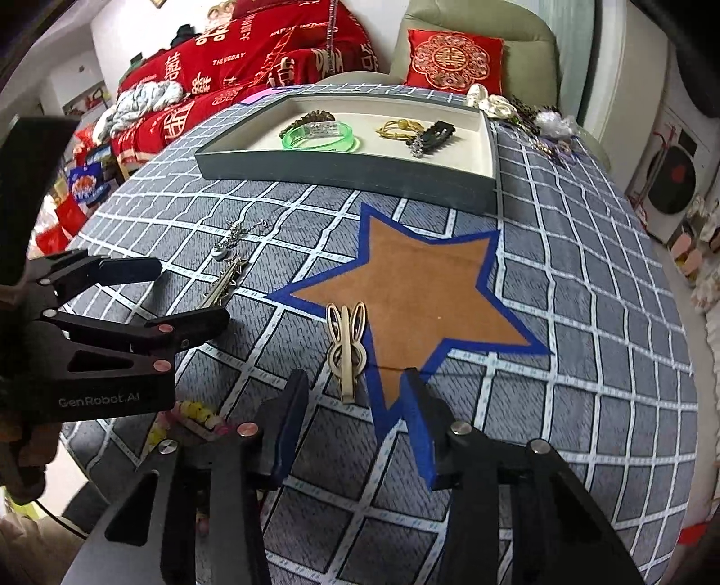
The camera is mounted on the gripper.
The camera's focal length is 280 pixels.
The spot at x=222, y=263 and the spot at x=441, y=533: which one is nearer to the camera? Format: JSON
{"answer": "spot at x=441, y=533"}
I want to know how far the spot at x=478, y=221 is from the camera. (Unit: inches) A rough figure will do. Format: JSON
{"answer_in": 7}
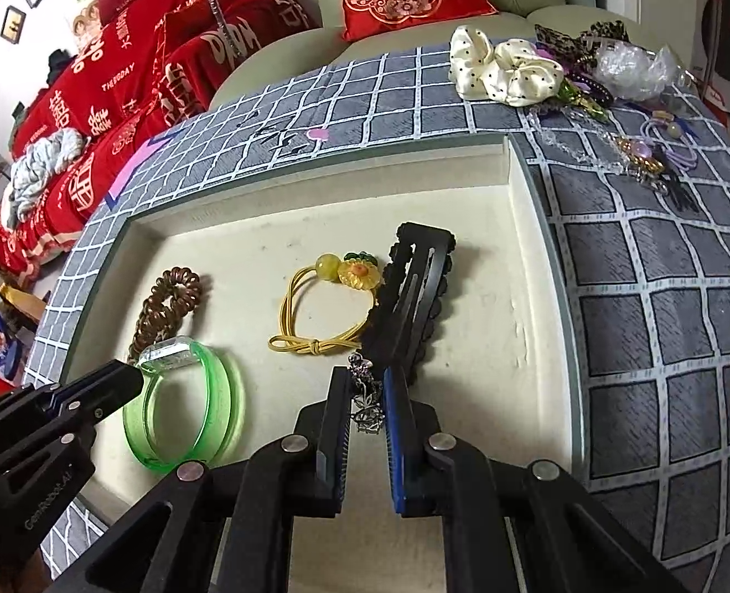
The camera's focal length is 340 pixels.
The spot at x=574, y=371 and the spot at x=378, y=506: which one is nearer to the camera? Format: JSON
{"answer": "spot at x=574, y=371"}
I want to know how far the spot at x=124, y=326 is from the camera. (Unit: inches) A rough figure will do. Format: JSON
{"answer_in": 8}
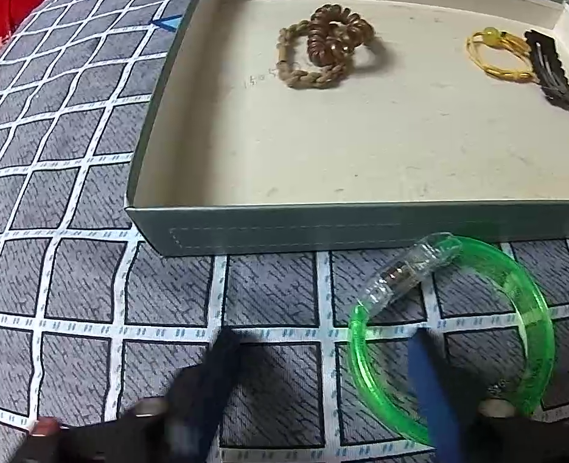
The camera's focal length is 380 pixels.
The spot at x=383, y=412 and the spot at x=64, y=81: which one is nearer to the camera? Format: JSON
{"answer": "spot at x=383, y=412"}
I want to know how far the spot at x=83, y=376 is from the camera. (Unit: inches) A rough figure will do. Format: JSON
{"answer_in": 5}
